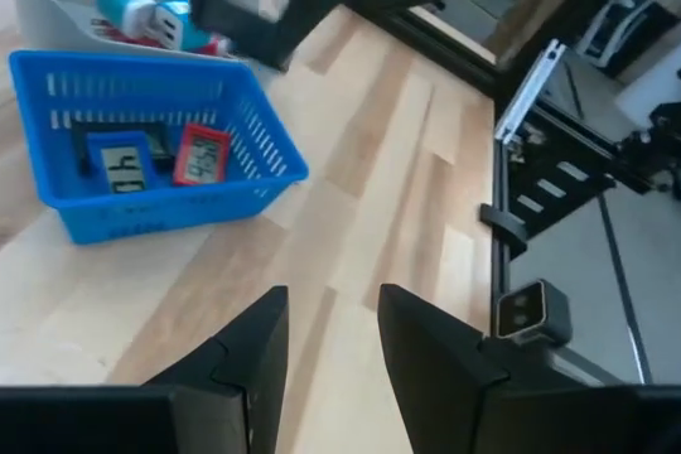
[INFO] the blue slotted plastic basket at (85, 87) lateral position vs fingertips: 0.150 metres to the left
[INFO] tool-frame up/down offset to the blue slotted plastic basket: 0.053 metres up
